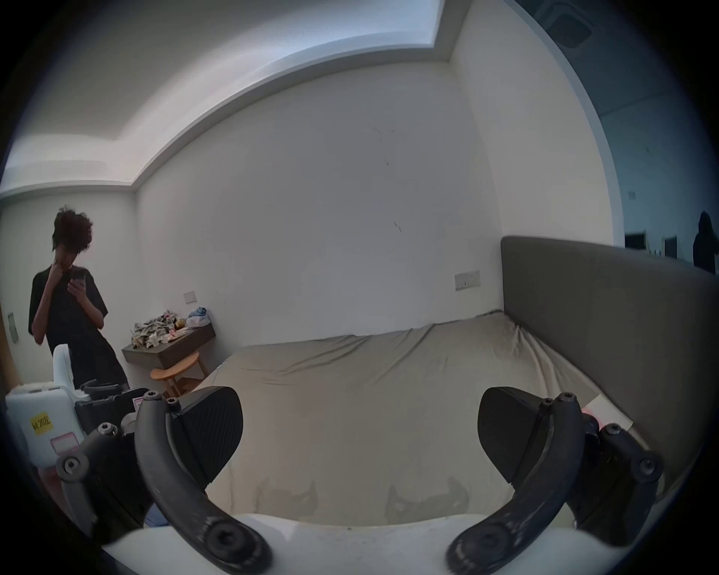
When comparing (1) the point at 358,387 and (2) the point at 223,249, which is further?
(2) the point at 223,249

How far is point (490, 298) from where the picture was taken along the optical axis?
49.90 inches

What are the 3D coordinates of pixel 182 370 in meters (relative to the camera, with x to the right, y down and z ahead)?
(-1.177, 0.553, 1.023)

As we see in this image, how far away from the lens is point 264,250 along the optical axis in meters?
1.351

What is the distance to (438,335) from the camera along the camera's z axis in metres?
1.196

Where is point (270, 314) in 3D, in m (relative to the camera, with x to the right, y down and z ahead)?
(-0.652, 0.194, 1.465)

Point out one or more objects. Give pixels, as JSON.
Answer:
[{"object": "grey padded headboard", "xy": [607, 331]}]

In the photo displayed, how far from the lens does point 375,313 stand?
1378 millimetres

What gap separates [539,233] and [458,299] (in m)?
0.662

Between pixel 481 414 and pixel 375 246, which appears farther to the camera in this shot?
pixel 375 246

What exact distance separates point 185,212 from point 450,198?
6.703 ft

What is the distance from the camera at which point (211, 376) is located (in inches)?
44.03

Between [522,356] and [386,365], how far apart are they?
2.223 ft

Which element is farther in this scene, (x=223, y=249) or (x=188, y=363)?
(x=223, y=249)

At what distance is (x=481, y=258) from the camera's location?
121.1 cm

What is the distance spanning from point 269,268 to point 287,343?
561mm

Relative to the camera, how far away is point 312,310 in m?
1.420

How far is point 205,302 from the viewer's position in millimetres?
1513
